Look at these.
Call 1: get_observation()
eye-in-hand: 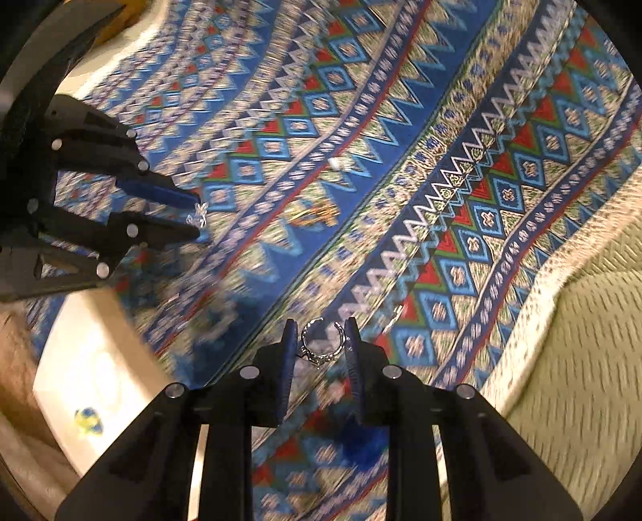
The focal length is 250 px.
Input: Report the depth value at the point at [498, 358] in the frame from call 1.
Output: roughly 178 mm
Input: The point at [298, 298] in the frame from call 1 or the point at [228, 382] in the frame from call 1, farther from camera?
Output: the point at [298, 298] in the frame from call 1
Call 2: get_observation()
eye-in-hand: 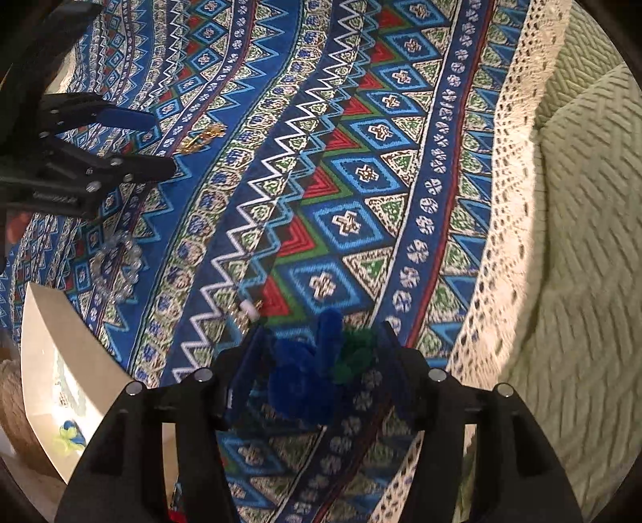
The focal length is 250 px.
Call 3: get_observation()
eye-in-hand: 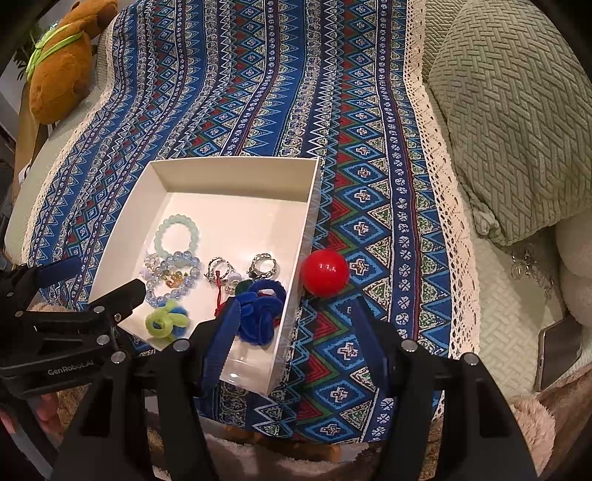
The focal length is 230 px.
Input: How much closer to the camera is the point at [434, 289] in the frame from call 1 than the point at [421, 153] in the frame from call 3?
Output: 33 mm
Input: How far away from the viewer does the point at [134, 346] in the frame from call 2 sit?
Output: roughly 129 mm
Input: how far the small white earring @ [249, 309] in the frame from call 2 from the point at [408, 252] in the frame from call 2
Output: roughly 90 mm
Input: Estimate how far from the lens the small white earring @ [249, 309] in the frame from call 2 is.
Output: roughly 127 mm
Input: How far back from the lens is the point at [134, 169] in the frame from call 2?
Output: roughly 106 mm
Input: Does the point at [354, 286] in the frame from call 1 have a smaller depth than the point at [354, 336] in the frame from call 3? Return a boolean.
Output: false
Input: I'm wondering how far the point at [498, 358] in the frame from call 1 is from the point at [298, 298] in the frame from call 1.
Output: roughly 199 mm
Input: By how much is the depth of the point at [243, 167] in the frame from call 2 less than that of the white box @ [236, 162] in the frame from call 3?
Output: 48 mm
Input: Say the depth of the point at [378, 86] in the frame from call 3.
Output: roughly 295 mm
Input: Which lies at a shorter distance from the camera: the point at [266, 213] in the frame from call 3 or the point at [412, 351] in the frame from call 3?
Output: the point at [412, 351] in the frame from call 3
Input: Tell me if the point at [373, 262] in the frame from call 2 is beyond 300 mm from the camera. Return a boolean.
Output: false
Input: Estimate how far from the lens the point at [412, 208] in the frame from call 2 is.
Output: roughly 130 mm
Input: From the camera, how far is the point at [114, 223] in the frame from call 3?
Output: roughly 249 mm
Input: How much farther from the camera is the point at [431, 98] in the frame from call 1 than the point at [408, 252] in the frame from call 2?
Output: 57 mm
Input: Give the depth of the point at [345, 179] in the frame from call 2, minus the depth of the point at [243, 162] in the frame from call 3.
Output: -56 mm
